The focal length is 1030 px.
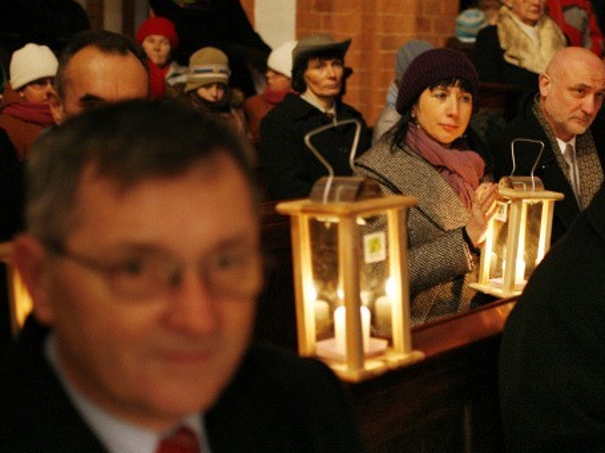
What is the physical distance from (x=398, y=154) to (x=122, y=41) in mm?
1045

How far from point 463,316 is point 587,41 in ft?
17.4

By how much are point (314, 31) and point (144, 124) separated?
6.92 m

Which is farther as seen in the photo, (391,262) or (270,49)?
(270,49)

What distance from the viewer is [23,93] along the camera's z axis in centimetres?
547

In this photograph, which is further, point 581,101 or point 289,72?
point 289,72

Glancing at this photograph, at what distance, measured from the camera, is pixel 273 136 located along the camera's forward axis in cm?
498

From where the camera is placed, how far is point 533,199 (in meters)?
3.24

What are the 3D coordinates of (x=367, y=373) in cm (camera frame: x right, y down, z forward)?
(15, 34, 238)

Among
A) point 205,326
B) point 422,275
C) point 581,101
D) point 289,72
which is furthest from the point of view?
point 289,72

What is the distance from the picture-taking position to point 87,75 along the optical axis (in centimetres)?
304

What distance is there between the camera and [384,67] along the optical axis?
26.5 feet

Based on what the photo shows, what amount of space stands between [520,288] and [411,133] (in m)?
0.80

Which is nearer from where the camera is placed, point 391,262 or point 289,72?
point 391,262

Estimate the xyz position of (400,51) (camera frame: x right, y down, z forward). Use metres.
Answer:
(0.60, -1.08, 6.28)

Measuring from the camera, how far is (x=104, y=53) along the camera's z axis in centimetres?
307

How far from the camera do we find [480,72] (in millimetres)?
6661

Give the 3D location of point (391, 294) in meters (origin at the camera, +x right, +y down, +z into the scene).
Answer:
(0.22, 0.17, 2.52)

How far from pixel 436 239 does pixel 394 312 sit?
3.19ft

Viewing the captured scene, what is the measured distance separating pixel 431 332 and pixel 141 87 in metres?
1.16

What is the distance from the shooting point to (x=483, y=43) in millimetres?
6621

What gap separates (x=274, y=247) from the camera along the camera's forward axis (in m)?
3.82

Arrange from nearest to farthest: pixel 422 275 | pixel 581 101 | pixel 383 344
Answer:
1. pixel 383 344
2. pixel 422 275
3. pixel 581 101
